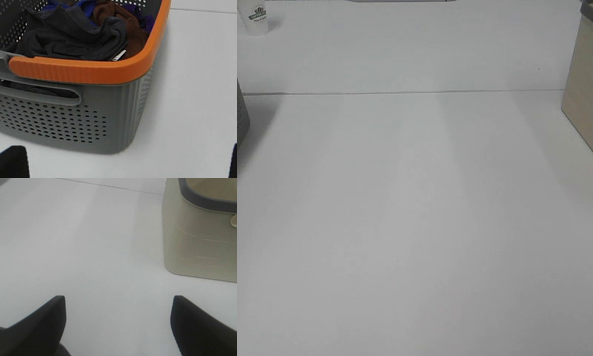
Input: Compared with the jaws, is the grey perforated basket located at (89, 111) on the left or the right? Reply in plain English.
Output: Measured against the claw, the grey perforated basket located at (89, 111) lies left.
Input: Does the towel located at (69, 38) lie left or right of the jaws? Reply in plain English.
Output: To line up with the towel located at (69, 38), the gripper must shift left.
Input: how far ahead of the gripper tips is the towel located at (69, 38) along its axis
Reply in plain English.
Output: Counting only the direction the gripper points, the towel located at (69, 38) is ahead of the jaw tips by 35.6cm.
Input: Suppose you drive the end effector forward by 50cm. Would you still come up short of the grey perforated basket located at (89, 111)? Answer yes or no.
Output: no
